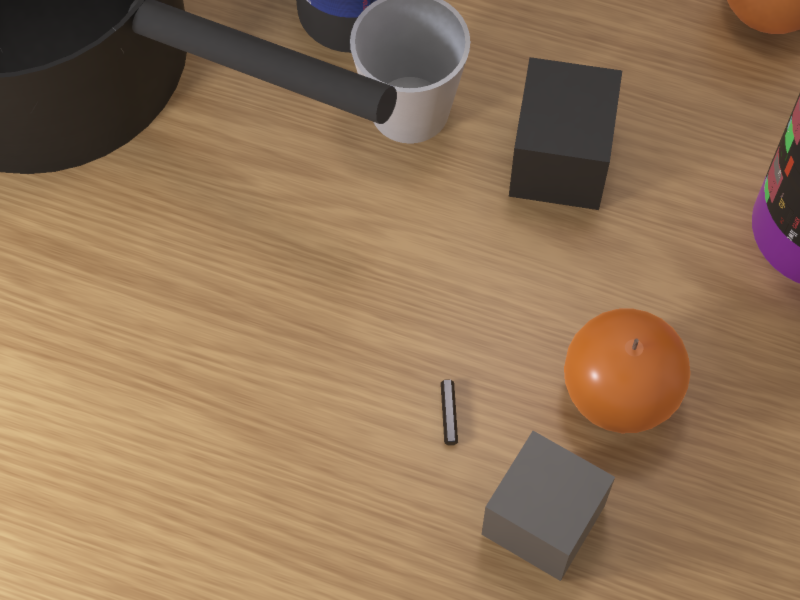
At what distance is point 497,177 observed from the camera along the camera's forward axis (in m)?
1.01

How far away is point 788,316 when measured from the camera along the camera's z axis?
972mm

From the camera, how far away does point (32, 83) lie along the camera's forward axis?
3.027 feet

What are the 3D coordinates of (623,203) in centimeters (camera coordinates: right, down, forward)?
(14.0, -6.1, 100.5)

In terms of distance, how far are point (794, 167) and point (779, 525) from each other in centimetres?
20.4

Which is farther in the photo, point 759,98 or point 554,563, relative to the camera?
point 759,98

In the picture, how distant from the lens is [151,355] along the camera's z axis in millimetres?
963

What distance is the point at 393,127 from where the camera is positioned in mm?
1005

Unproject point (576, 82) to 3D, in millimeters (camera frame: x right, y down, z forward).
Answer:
(107, -132, 973)

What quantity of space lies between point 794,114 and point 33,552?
49.5cm

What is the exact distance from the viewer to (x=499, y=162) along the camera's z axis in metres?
1.02

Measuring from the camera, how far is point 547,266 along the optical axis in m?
0.99

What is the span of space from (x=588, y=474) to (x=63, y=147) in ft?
1.26

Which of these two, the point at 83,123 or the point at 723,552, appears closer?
the point at 723,552

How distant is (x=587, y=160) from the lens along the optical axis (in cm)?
95.1

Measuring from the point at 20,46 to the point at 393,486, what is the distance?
390mm

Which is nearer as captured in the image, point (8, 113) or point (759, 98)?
point (8, 113)

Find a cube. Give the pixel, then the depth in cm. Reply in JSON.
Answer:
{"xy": [546, 505], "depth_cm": 86.8}
